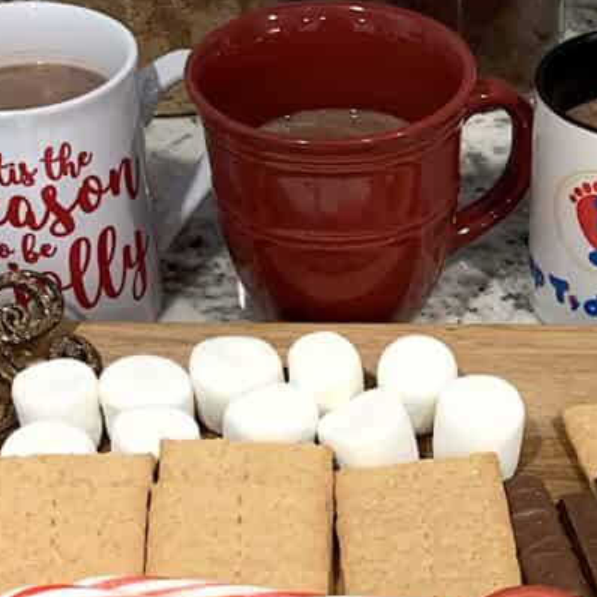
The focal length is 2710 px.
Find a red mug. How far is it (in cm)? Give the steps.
Position in the image: (353, 183)
Endpoints: (284, 0), (413, 311)
Size in pixels = √((413 - 284)² + (311 - 0)²) = 337 px
True size ≈ 11.9 cm
Depth = focal length · true size / size in pixels = 2710 · 11.9 / 337 = 95.7 cm
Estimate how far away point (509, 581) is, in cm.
87.7
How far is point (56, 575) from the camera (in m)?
0.869
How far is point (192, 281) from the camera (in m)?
1.031
